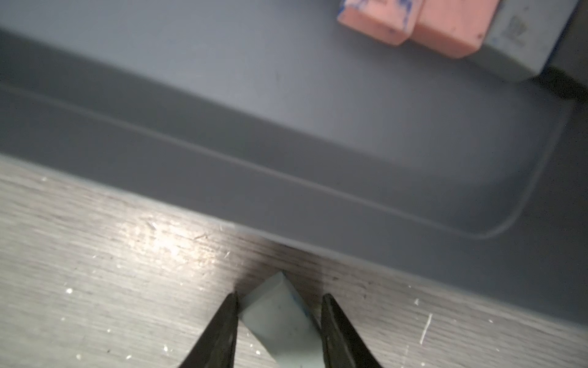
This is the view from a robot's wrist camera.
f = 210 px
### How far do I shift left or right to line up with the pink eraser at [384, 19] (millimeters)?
Estimate: 31 millimeters to the right.

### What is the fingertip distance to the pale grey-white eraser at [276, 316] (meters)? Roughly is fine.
I estimate 0.01 meters.

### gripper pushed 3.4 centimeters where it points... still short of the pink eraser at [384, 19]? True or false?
False.

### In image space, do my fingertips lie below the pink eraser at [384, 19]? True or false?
True.

